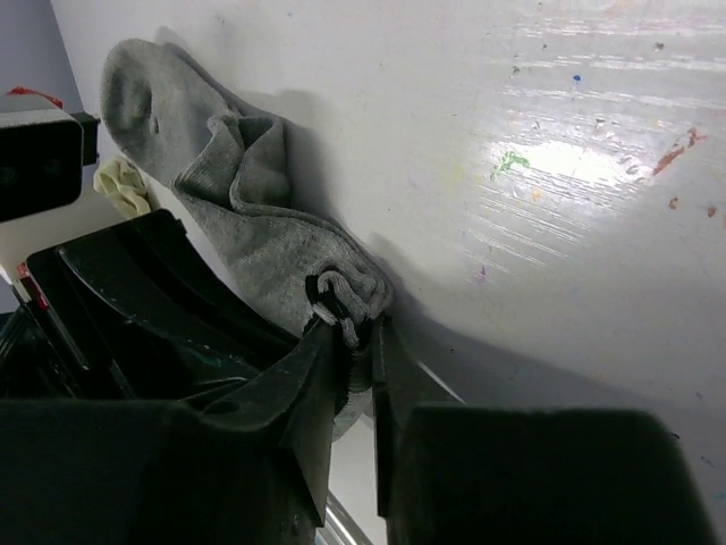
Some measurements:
Which one is closer up, the point at 124,307 or the point at 638,276?
Going with the point at 638,276.

Depth comparison between the point at 171,325 and the point at 565,267: which is farther?
The point at 171,325 is deeper.

Give the depth of the point at 495,332 relative to the camera.
The point at 495,332 sits about 0.117 metres away.

What is the distance between the point at 495,332 and the point at 276,386, measured point to point?
The distance is about 0.059 metres.

From this vantage point, how far off is the point at 301,351?
That's 0.109 metres.

